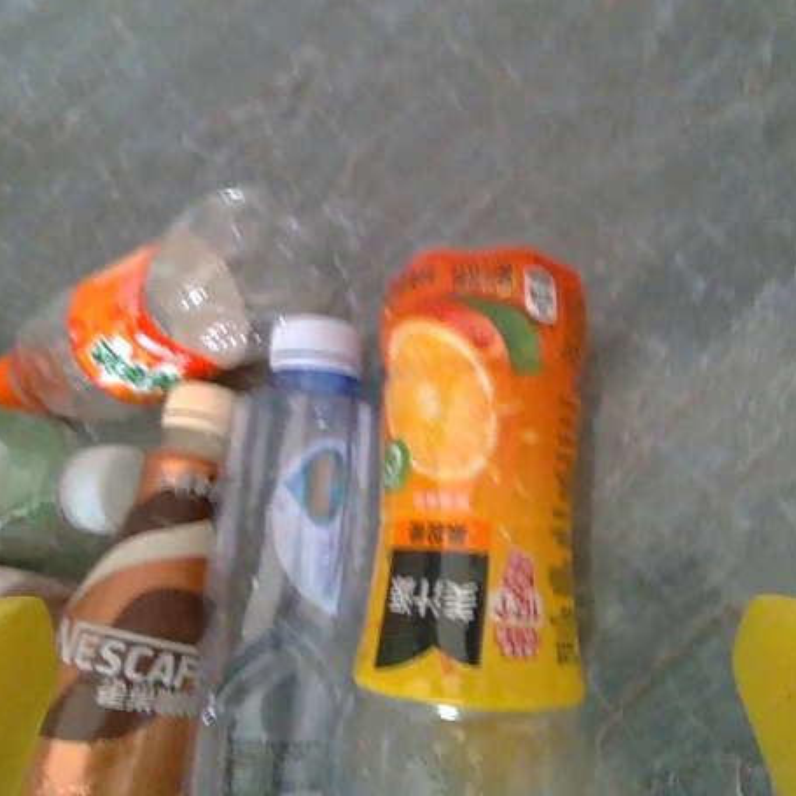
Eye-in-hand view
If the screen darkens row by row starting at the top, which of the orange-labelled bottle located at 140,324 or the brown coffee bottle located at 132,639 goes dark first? the orange-labelled bottle
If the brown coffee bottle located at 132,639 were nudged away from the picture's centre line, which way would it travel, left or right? left
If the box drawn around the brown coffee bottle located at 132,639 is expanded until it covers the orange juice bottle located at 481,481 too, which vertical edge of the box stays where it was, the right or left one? left
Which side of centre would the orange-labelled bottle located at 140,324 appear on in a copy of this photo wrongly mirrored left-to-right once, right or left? right
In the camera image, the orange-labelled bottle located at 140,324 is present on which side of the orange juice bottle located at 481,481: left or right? left
